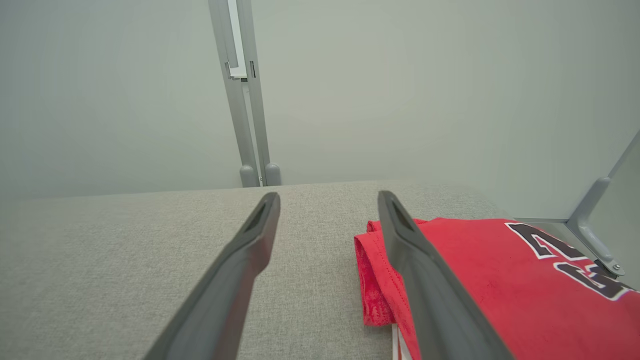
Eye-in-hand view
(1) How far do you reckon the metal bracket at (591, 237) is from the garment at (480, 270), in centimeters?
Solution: 96.7 cm
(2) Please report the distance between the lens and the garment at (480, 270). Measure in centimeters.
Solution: 19.5 cm
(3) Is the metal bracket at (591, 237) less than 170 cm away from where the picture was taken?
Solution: yes
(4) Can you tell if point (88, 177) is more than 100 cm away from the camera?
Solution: no
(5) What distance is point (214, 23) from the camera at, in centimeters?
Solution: 49.4 cm
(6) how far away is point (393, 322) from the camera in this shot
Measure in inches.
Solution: 7.3 in
